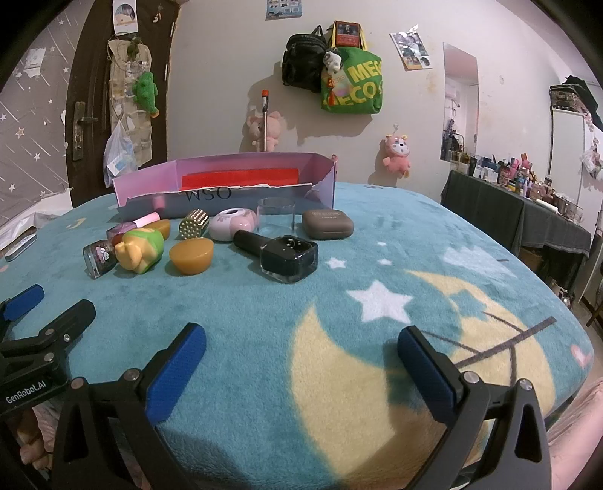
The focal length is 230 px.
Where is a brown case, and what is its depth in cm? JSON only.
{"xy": [321, 223], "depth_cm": 21.8}
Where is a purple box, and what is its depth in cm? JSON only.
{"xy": [145, 199], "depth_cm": 24.6}
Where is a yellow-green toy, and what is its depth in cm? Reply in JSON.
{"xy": [139, 250], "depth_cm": 14.9}
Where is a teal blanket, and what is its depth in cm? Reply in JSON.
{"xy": [300, 393], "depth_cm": 8.7}
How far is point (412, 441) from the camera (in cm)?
6.3
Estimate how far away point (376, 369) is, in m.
0.097
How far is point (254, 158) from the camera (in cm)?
44.4
